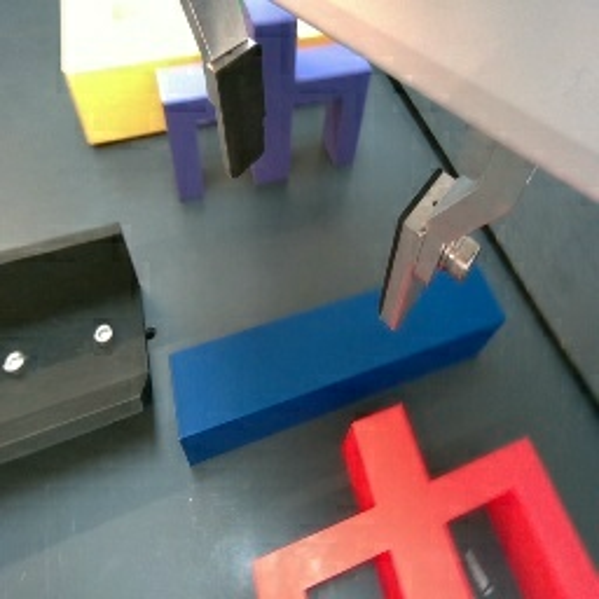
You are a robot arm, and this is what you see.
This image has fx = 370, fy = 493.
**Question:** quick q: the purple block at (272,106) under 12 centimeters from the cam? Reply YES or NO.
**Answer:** NO

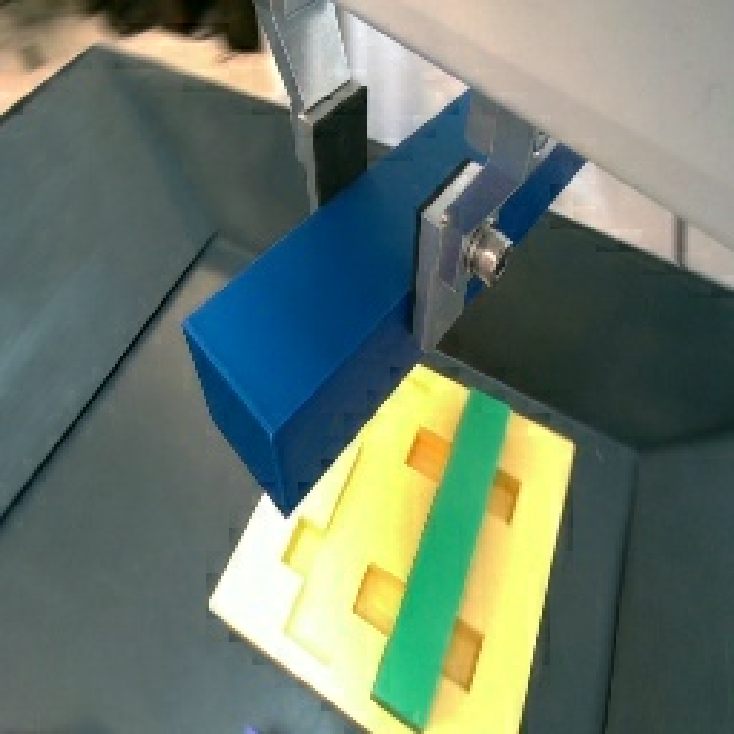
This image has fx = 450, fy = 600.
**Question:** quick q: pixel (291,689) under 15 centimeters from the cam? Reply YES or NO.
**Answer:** NO

